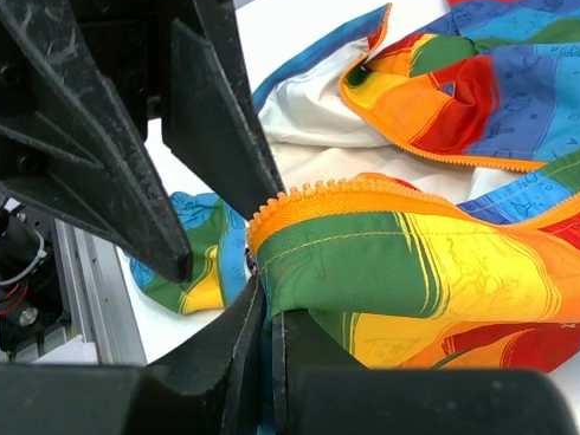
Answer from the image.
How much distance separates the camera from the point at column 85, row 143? The camera is 5.4 in from the point at column 85, row 143.
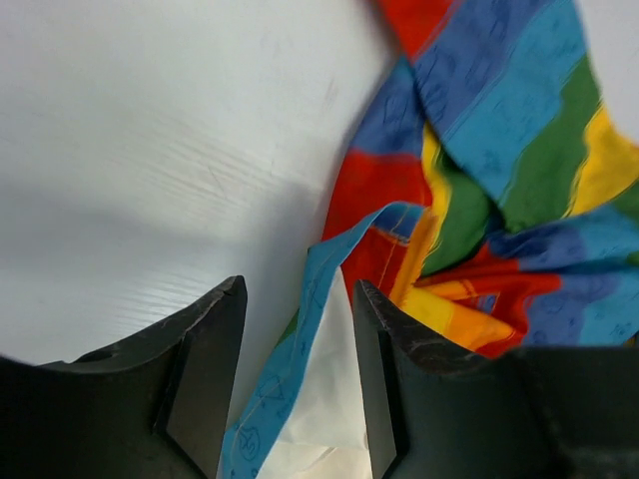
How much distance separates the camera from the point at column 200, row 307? The camera is 4.4 in from the point at column 200, row 307.
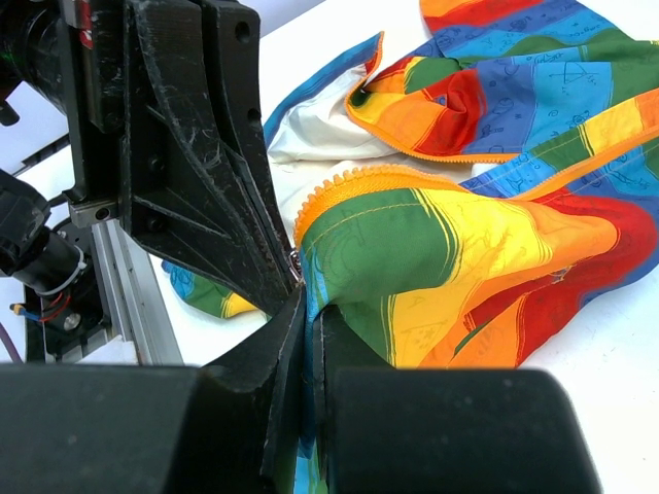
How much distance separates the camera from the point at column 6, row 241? The camera is 14.6 in from the point at column 6, row 241.
